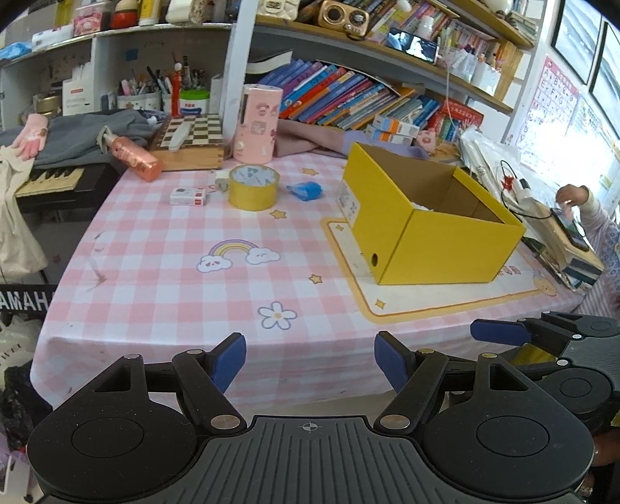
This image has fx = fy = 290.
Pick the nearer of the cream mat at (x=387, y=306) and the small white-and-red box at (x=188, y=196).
cream mat
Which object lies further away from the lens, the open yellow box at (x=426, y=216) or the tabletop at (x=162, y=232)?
tabletop
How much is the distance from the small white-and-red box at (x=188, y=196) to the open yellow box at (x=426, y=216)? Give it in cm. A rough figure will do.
32
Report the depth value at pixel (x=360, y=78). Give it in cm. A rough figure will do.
68
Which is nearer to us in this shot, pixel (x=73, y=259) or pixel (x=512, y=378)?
pixel (x=512, y=378)
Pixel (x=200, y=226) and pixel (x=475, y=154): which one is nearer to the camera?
pixel (x=200, y=226)
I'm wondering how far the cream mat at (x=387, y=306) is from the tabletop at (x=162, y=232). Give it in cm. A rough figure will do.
30
